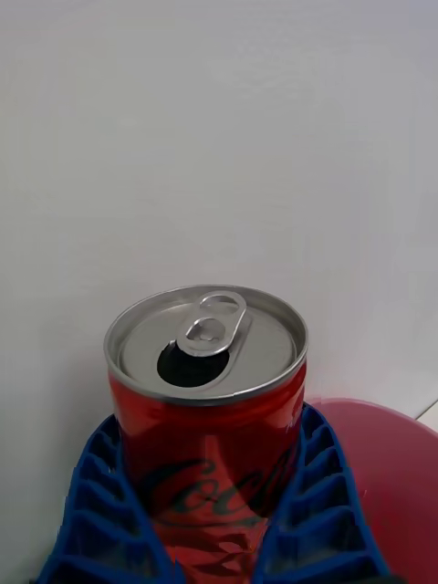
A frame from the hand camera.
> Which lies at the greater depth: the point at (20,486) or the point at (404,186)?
the point at (404,186)
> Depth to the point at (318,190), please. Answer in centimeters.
about 21.7 cm
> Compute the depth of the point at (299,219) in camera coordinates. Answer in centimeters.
about 21.7 cm
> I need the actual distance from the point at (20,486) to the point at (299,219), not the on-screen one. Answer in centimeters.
about 20.3 cm
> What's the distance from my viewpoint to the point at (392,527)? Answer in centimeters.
about 33.5 cm
